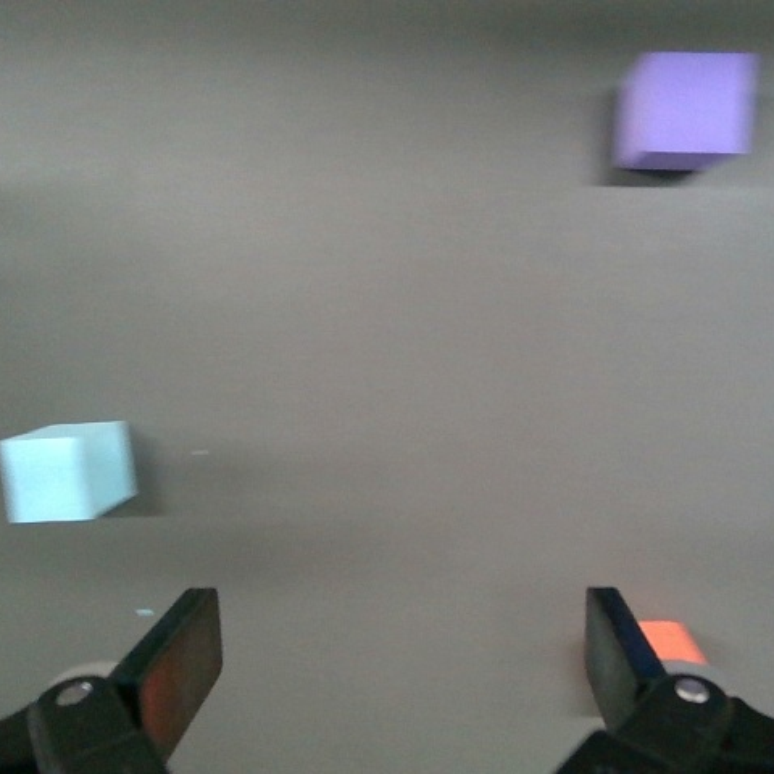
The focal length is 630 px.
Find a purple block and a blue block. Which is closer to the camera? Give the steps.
Purple block: at (687, 104), depth ≈ 39.1 cm
Blue block: at (63, 471), depth ≈ 44.7 cm
Compare the depths: 39.1 < 44.7
Answer: purple block
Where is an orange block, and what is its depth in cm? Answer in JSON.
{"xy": [673, 644], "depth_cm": 47.6}
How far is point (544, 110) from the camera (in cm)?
44.8
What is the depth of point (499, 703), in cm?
52.5
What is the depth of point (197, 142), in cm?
46.4
